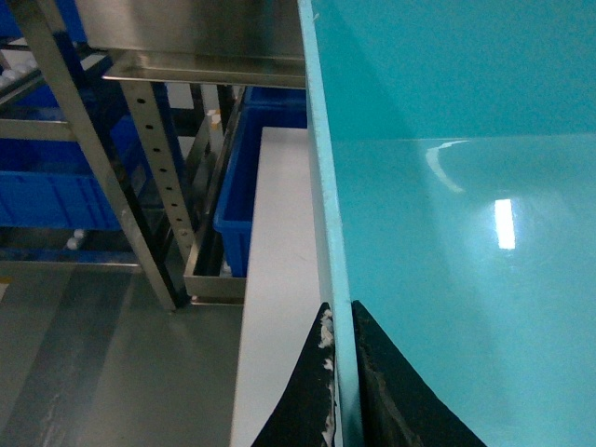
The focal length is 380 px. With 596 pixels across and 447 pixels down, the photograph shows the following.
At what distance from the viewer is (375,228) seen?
0.662 ft

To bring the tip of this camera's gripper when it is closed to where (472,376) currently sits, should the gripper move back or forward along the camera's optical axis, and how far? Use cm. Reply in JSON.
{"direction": "forward", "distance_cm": 7.5}

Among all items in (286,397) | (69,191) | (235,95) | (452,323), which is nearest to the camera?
(286,397)

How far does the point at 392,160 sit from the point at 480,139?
59 mm

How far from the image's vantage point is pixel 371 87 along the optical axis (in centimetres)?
18.4

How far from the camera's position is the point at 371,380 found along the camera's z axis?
0.07 metres

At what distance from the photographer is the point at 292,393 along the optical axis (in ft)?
0.22

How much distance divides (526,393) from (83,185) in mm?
877

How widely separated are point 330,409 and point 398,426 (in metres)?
0.01

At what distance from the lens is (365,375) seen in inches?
3.01

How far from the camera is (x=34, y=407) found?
0.89 m

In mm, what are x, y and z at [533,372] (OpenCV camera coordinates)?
(107, 67, 177)

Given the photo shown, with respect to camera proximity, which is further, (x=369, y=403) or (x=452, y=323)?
(x=452, y=323)

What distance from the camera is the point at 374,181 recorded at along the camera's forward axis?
0.21 m

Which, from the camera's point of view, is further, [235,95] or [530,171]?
[235,95]

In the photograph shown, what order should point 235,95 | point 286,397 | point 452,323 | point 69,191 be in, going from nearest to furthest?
point 286,397 < point 452,323 < point 69,191 < point 235,95

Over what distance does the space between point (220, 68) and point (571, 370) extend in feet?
1.48

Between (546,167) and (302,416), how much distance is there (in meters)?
0.23

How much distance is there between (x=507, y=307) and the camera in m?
0.19

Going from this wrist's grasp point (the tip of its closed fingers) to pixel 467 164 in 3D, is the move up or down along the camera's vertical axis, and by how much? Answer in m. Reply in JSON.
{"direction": "up", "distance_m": 0.062}

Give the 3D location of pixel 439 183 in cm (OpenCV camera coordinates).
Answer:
(7.5, -2.7, 21.5)

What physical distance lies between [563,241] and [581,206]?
27 mm

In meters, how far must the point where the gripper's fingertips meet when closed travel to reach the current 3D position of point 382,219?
0.11

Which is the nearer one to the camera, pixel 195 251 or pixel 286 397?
pixel 286 397

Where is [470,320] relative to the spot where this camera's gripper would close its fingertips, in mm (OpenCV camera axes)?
(72, 22, 85)

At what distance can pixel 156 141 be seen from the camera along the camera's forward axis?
2.066 ft

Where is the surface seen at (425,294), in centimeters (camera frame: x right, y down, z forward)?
(5.9, 3.2, 18.9)
